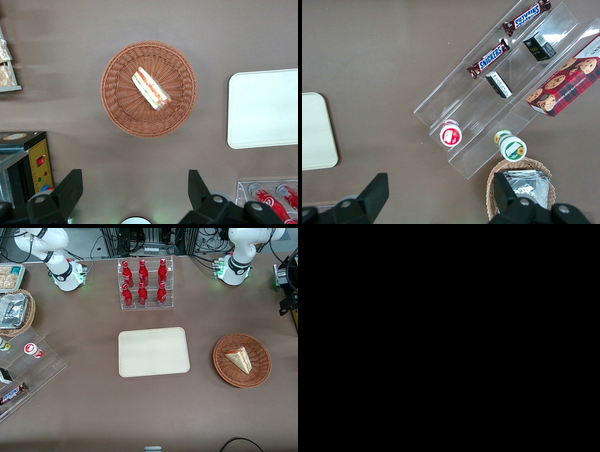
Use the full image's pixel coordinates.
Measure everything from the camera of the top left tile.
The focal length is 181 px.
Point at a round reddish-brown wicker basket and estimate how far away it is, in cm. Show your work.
Position in the image: (116, 109)
Opposite edges: (114, 124), (183, 55)
Size in pixels = sqrt((183 - 114)^2 + (124 - 55)^2) = 98 px
Actual size ≈ 29.3 cm
Distance = focal length * actual size / size in pixels = 181 * 29.3 / 98 = 54.1 cm
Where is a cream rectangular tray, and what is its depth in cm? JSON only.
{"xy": [265, 109], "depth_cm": 62.1}
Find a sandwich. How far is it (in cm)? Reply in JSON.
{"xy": [150, 89], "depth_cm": 50.4}
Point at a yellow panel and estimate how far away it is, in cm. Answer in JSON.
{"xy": [35, 161], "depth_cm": 54.5}
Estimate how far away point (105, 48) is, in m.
0.567
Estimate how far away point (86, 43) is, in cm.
56.2
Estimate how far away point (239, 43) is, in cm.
57.2
